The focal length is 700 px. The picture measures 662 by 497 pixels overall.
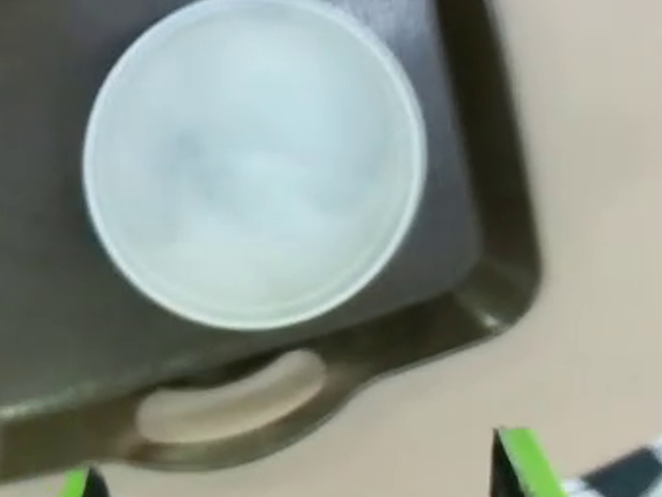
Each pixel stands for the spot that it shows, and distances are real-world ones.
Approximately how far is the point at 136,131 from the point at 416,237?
0.126 m

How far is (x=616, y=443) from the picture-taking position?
1.332 ft

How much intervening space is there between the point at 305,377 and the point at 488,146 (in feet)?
0.414

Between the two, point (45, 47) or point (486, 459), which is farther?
point (486, 459)

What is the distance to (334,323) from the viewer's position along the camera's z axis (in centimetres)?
30.9

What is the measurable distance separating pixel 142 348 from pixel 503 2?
0.730 ft

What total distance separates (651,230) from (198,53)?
267 mm

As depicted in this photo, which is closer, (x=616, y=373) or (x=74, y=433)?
(x=74, y=433)

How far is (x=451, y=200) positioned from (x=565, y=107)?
8.6 cm

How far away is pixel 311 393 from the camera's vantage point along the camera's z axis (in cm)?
30.4

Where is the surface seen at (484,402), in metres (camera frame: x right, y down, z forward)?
(0.082, 0.082, 0.364)

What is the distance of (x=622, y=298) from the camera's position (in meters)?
0.377

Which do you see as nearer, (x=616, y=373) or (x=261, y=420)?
(x=261, y=420)

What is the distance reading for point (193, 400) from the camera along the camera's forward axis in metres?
0.300

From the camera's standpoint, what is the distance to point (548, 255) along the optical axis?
350mm

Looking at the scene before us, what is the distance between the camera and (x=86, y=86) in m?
0.251

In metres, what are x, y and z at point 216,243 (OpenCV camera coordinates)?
(-0.043, -0.002, 0.266)

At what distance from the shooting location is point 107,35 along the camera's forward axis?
24.7 cm

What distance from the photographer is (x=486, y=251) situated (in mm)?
308

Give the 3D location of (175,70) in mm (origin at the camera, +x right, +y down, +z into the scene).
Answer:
(-57, -65, 249)

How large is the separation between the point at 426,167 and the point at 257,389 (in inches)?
4.72
